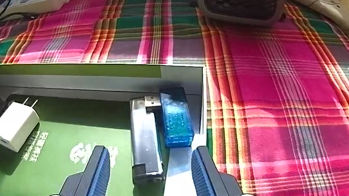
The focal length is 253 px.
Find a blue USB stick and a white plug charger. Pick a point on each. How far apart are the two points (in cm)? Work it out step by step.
Blue USB stick: pixel (175, 117), depth ≈ 19.5 cm
White plug charger: pixel (14, 126), depth ≈ 20.1 cm
Offset in the image plane ≈ 14.1 cm
Depth offset = 20.1 - 19.5 = 0.6 cm
Straight-line distance = √(offset in the image plane² + depth offset²) = √(14.1² + 0.6²) = 14.1 cm
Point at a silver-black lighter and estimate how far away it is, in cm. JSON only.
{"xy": [146, 142], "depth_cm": 18.9}
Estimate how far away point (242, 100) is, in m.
0.222
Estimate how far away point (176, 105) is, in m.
0.203
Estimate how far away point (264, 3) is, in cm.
27.2
